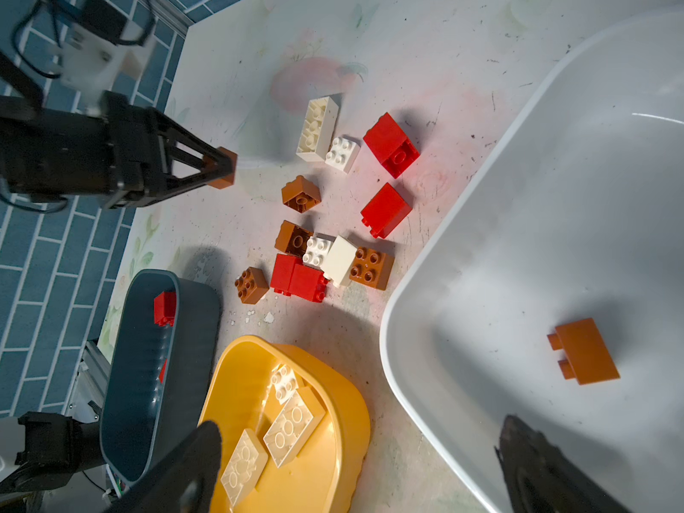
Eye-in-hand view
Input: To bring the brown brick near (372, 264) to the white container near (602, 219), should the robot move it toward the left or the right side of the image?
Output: right
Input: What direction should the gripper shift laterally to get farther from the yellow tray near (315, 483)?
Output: right
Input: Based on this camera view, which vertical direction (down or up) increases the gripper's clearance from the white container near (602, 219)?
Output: down
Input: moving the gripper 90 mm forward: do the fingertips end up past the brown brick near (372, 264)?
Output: No.
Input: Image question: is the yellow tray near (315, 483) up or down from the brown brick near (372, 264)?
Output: down
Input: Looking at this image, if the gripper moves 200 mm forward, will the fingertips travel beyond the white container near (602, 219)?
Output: Yes.
